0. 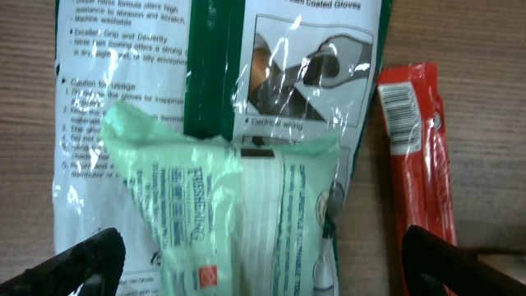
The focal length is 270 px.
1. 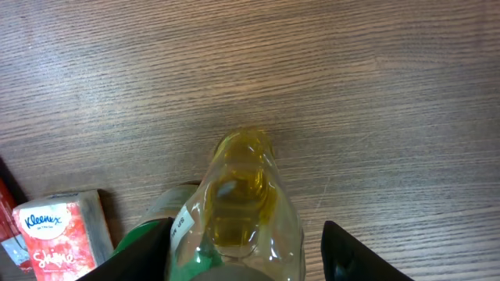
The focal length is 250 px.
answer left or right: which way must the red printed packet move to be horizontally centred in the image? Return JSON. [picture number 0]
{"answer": "left"}
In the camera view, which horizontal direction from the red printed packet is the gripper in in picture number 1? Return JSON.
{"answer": "right"}
